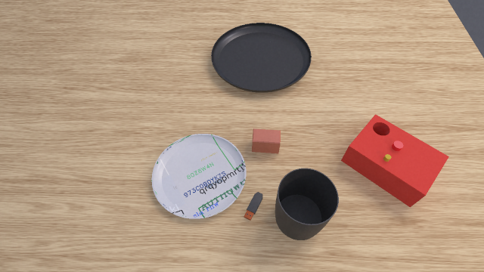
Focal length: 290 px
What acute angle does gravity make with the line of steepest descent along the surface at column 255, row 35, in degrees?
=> 87
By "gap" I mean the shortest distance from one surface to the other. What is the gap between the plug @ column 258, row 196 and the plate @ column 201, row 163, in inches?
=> 0.8
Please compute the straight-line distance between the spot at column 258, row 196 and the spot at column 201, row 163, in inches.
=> 4.6
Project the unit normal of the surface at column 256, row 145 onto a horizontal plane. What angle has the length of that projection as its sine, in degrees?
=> 89
